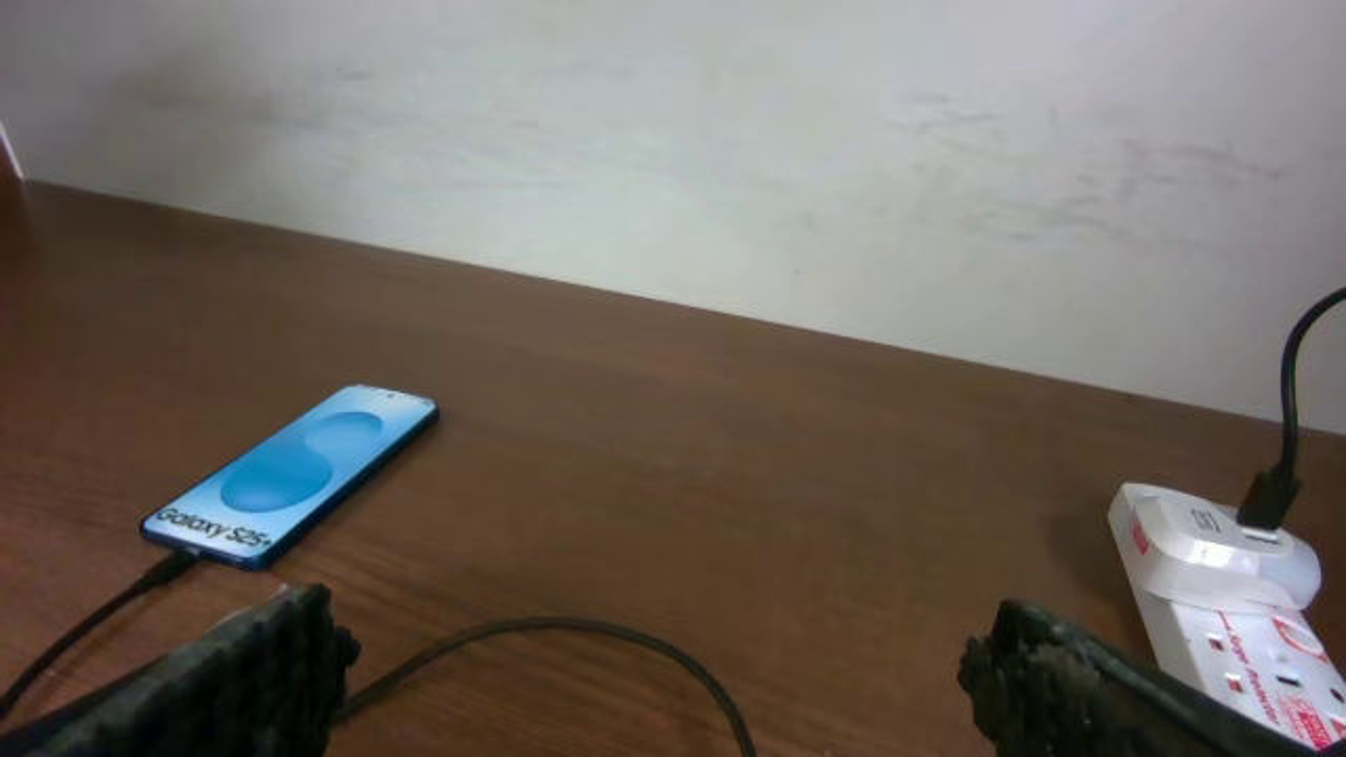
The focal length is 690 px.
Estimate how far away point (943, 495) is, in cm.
42.4
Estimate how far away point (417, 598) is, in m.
0.320
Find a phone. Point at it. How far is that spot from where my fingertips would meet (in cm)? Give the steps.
Where the fingertips would meet: pixel (665, 627), depth: about 9.5 cm
Phone: pixel (245, 514), depth: about 34.8 cm
Ahead = object depth - fingertip depth = 34.8 - 9.5 = 25.3 cm
Right of the fingertips: about -21.6 cm
Down from the fingertips: about 3.6 cm
Straight-line distance = sqrt(ahead^2 + right^2 + down^2) = sqrt(25.3^2 + (-21.6)^2 + 3.6^2) = 33.5 cm
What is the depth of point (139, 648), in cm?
28.6
